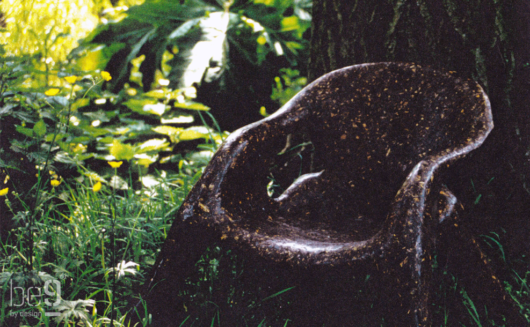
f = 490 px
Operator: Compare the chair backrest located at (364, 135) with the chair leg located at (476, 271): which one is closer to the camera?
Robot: the chair leg
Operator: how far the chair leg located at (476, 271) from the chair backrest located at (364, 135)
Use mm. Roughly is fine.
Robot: 316 millimetres
